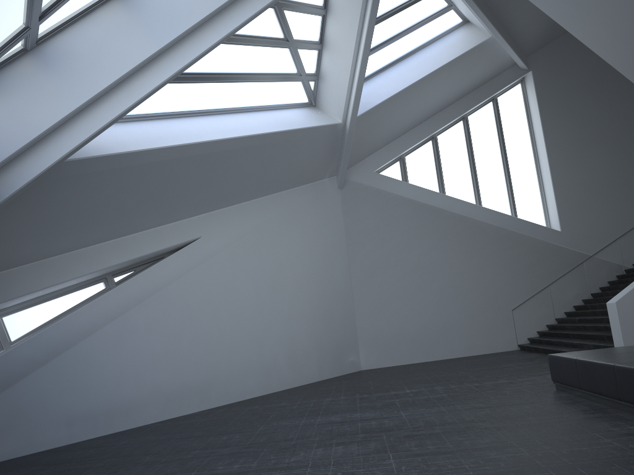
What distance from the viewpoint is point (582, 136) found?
64.1 feet

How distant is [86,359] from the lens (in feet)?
30.5

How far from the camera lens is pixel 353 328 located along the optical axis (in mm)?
16384

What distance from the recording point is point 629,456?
4.85 metres

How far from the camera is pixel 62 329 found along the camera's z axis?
9137 mm

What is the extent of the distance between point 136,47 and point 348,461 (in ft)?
22.0

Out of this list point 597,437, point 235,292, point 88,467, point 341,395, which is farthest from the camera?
point 235,292

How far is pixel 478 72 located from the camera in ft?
60.0

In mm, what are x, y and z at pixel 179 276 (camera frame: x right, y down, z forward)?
(-2834, 796, 11295)

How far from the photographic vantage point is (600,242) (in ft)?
62.0

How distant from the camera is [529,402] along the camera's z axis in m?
8.05

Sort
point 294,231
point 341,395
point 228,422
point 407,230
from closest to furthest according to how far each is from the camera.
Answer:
point 228,422, point 341,395, point 294,231, point 407,230

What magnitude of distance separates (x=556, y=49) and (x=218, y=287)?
15.6 m

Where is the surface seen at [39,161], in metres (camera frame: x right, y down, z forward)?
(-3.98, -1.09, 7.87)

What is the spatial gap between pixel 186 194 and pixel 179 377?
12.3 ft

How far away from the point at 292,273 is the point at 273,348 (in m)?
2.14

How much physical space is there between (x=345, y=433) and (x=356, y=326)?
9.31m

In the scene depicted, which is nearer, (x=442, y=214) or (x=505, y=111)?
(x=442, y=214)

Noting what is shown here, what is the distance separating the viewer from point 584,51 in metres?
20.2

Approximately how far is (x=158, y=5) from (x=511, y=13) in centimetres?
1246

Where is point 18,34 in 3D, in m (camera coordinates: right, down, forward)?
(-3.92, -2.67, 7.20)

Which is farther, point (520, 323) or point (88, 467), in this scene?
point (520, 323)

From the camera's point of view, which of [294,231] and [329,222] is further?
[329,222]
